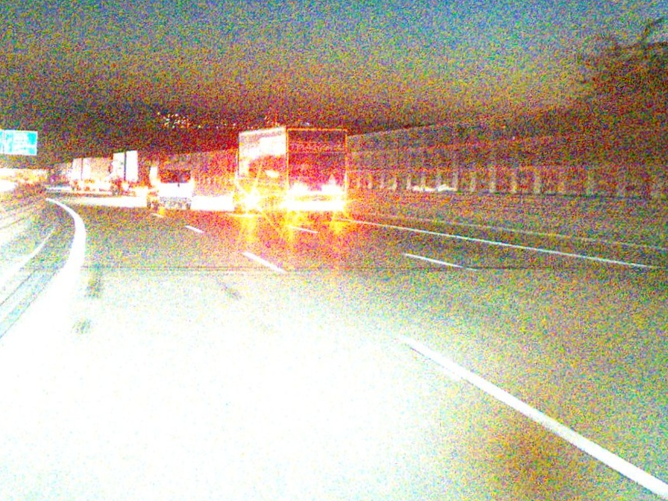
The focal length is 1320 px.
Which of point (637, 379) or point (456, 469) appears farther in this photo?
point (637, 379)

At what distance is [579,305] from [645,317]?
1896 millimetres

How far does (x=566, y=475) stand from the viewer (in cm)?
756

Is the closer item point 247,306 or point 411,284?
point 247,306

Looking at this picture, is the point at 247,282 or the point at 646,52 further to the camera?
the point at 646,52

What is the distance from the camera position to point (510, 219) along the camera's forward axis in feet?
160

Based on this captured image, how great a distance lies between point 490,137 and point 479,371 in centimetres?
4515

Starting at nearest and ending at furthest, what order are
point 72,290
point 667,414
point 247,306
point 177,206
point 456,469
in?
1. point 456,469
2. point 667,414
3. point 247,306
4. point 72,290
5. point 177,206

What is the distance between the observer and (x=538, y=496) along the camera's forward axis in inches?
275

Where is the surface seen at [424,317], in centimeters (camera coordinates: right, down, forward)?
(111, 80, 1680)

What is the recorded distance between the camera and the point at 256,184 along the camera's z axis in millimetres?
62153

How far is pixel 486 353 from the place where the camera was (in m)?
13.1

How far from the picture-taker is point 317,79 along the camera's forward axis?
175 ft

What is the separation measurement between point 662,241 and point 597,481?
31.8 meters

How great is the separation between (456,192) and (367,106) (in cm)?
714

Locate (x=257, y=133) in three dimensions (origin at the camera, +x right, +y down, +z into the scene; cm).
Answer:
(-308, -451, 5319)

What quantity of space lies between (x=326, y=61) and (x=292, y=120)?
2.64m

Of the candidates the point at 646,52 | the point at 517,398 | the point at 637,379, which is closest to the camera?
the point at 517,398

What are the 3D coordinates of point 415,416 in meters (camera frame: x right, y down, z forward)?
(0.55, 1.09, 9.35)

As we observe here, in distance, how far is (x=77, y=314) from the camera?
16.6m

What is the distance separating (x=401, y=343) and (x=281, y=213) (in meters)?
42.5

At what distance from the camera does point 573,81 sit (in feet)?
175

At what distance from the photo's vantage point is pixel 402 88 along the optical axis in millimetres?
53518
